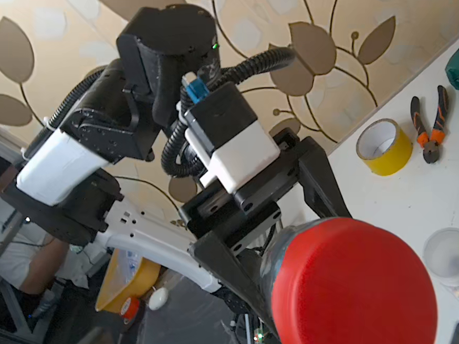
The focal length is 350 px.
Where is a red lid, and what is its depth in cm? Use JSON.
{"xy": [353, 297], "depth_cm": 13.5}
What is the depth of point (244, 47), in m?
0.743
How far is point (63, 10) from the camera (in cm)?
66.4
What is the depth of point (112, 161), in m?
0.370
